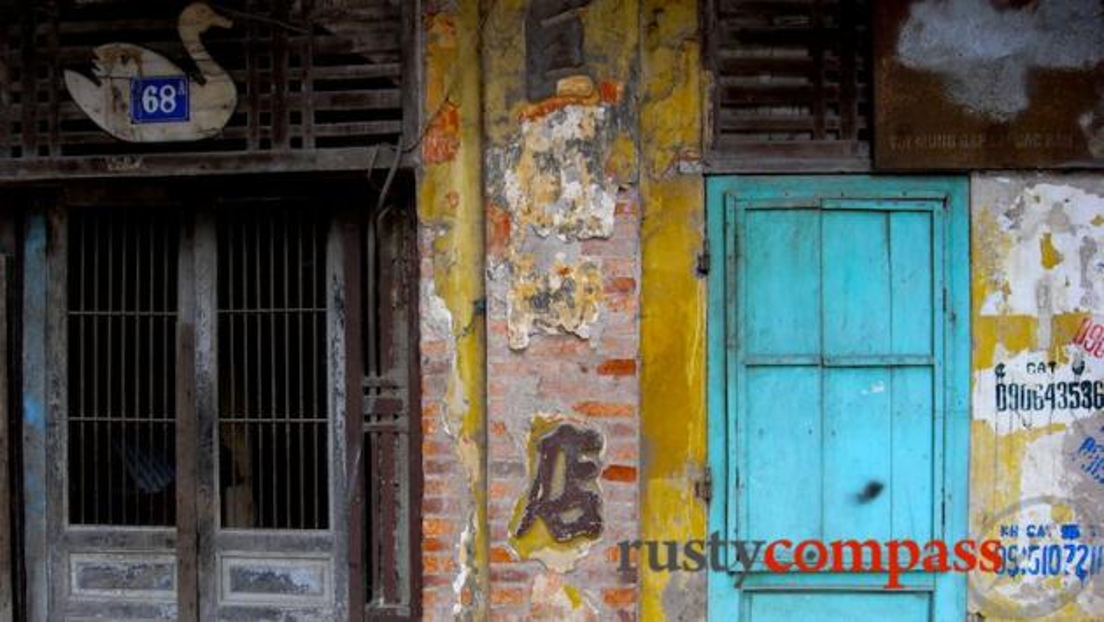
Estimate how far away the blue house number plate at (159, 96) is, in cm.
402.3
